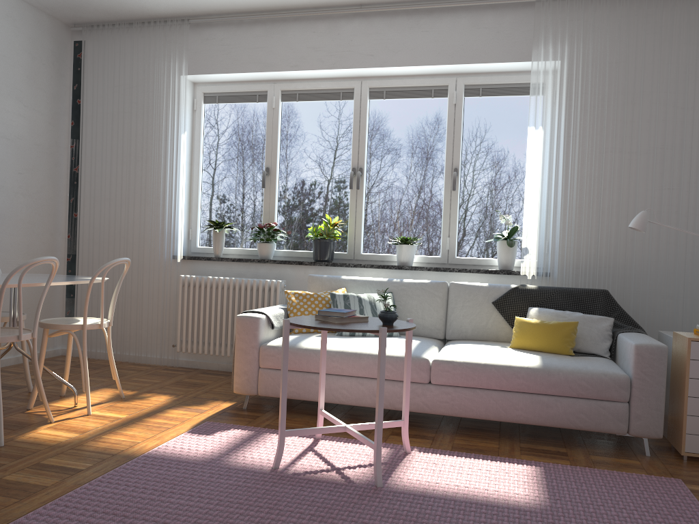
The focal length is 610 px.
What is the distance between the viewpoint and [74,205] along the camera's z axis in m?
5.38

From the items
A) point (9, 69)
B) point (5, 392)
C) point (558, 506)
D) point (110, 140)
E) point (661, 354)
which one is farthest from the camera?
point (110, 140)

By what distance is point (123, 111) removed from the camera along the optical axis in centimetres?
512

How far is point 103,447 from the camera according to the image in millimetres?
2953

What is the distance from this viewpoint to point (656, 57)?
407cm

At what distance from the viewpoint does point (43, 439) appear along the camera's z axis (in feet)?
10.0

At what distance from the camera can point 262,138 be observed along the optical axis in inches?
204

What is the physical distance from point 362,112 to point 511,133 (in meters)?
1.19

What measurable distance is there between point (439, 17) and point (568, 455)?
10.5ft

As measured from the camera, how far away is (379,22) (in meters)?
4.64

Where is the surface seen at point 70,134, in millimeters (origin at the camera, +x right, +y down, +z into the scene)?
(-2471, -1222, 5364)

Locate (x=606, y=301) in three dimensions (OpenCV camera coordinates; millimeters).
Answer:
(1672, 186, 3937)

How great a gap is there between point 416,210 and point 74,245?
10.0 ft

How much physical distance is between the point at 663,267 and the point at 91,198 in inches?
178

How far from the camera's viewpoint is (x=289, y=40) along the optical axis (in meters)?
4.83

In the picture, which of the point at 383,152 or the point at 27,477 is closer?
the point at 27,477

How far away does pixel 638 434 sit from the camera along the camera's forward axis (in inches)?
124

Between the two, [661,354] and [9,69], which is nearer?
[661,354]

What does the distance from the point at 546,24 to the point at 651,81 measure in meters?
0.81

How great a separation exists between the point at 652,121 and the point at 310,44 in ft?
8.45

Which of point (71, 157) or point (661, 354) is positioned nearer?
point (661, 354)

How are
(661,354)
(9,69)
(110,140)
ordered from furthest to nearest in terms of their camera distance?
(110,140) → (9,69) → (661,354)

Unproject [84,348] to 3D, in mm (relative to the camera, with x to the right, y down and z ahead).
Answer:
(-1564, 447, 3569)
